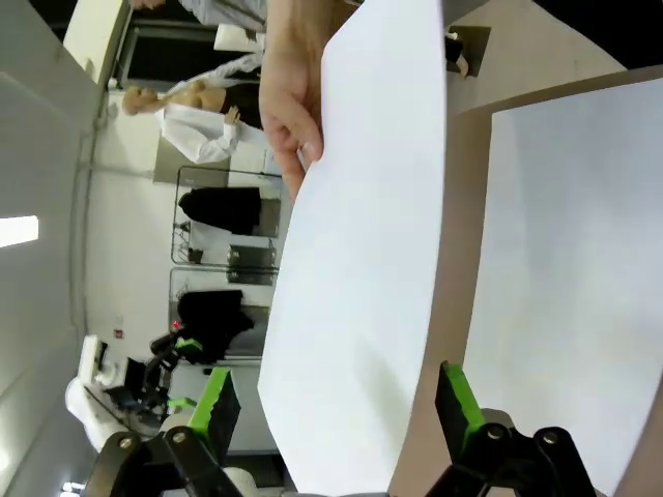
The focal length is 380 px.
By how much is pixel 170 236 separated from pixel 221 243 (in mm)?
640

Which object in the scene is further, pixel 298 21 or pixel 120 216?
pixel 120 216

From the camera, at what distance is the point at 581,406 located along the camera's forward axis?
8.78 inches

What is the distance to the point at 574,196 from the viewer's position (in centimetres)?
24.9

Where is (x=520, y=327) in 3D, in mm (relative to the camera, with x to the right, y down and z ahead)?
(165, 61, 299)

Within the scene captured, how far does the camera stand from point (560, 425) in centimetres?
23.8

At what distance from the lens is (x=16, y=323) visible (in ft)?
7.446

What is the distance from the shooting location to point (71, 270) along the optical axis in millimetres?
3593

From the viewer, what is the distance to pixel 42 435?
99.83 inches

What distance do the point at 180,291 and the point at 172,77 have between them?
104.96 inches

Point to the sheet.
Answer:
(363, 259)

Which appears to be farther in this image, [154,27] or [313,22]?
[154,27]

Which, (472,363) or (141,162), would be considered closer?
(472,363)

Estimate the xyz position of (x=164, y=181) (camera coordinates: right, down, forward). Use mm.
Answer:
(-2008, -921, 4077)

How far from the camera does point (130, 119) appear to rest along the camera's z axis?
148.87 inches

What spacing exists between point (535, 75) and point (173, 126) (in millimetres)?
1795

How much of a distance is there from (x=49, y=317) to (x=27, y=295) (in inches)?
22.38

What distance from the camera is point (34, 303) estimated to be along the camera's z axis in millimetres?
2641
